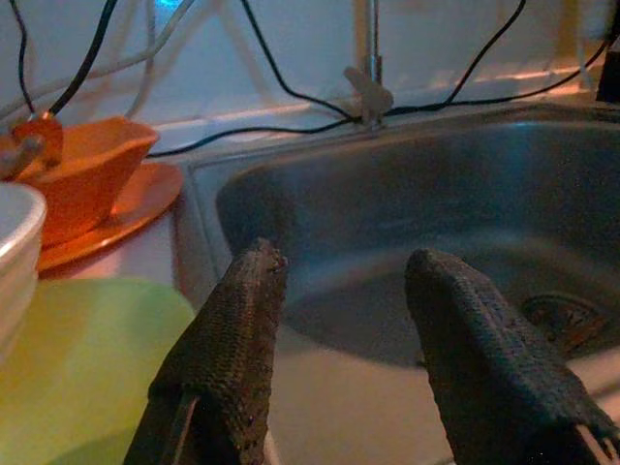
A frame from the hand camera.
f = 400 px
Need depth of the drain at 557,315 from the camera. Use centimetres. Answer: About 45.4 centimetres from the camera.
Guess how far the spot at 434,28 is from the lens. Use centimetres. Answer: Roughly 53.9 centimetres from the viewpoint.
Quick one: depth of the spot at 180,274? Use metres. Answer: About 0.231 metres from the camera.
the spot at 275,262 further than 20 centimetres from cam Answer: No.
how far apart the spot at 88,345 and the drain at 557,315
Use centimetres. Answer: About 47.6 centimetres, straight-line.
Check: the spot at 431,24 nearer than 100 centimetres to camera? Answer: Yes.
